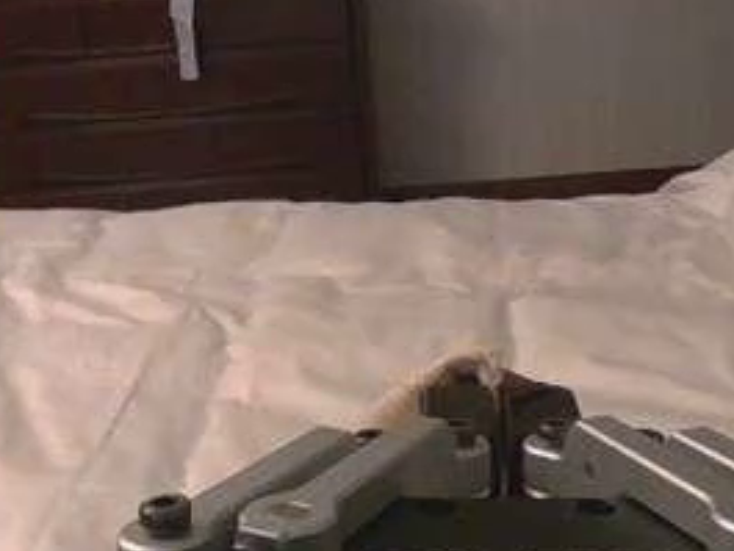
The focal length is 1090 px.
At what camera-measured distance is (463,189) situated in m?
3.60

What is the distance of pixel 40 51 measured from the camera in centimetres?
299.1

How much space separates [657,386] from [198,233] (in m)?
0.74

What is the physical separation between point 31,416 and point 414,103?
2625mm

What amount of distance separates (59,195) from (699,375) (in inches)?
97.12

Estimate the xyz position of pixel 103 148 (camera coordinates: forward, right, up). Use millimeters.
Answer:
(3081, -740, 364)

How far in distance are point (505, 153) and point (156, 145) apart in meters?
1.16

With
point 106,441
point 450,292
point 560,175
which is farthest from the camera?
point 560,175

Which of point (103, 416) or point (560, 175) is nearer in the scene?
point (103, 416)

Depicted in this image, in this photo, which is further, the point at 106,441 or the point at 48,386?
the point at 48,386

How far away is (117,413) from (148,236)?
54.0 centimetres

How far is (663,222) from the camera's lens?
145.7 centimetres

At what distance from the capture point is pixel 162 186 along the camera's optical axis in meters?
3.10

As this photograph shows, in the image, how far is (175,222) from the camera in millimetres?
1557

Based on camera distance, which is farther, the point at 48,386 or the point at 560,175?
the point at 560,175

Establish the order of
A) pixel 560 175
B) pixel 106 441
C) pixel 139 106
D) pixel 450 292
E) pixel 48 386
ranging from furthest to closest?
1. pixel 560 175
2. pixel 139 106
3. pixel 450 292
4. pixel 48 386
5. pixel 106 441

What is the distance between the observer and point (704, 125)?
351.5cm

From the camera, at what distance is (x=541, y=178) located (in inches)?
140.89

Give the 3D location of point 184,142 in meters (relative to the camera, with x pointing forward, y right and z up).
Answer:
(3.061, -0.513, 0.378)

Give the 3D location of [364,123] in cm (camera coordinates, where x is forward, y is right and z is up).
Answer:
(303.3, -0.9, 43.1)

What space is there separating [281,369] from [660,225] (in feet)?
2.02

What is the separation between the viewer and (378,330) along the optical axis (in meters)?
1.15

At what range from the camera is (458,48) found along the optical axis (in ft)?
11.32
